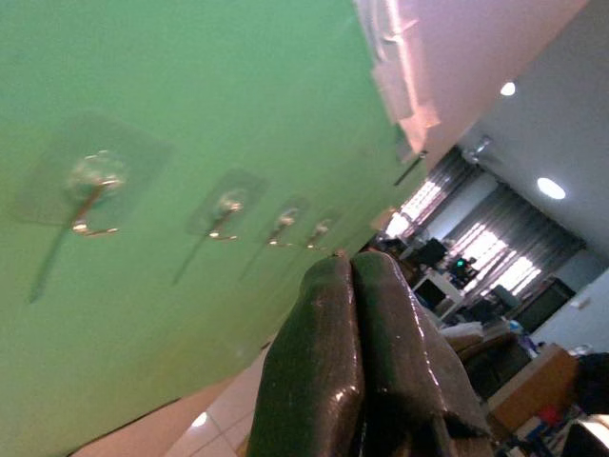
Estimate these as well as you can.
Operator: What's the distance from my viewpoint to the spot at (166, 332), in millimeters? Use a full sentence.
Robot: The estimated depth of the spot at (166, 332) from the camera is 346 mm.
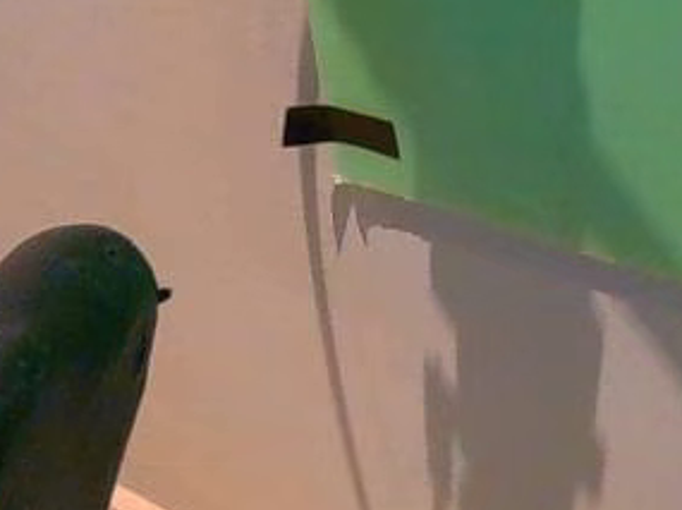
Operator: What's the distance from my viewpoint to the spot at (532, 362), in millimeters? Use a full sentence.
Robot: The estimated depth of the spot at (532, 362) from the camera is 400 mm.
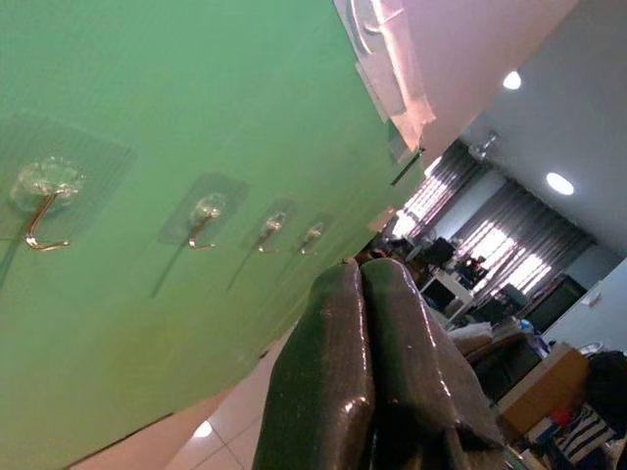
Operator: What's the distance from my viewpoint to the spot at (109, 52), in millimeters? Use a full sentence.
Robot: The estimated depth of the spot at (109, 52) from the camera is 141 mm.
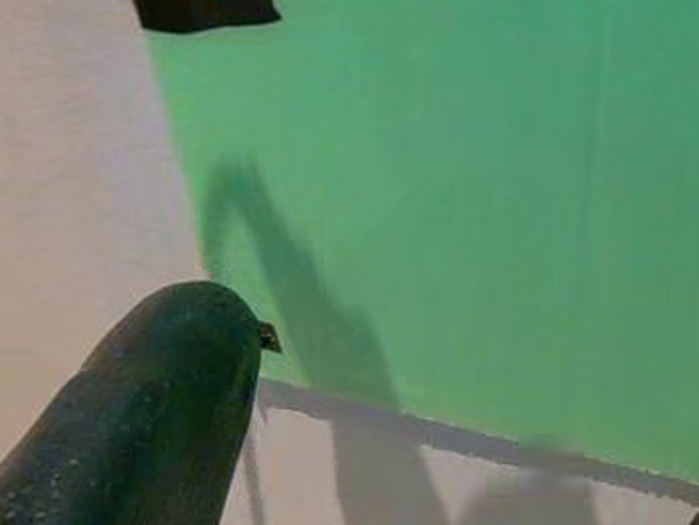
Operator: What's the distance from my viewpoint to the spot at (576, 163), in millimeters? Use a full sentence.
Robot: The estimated depth of the spot at (576, 163) from the camera is 259 mm.
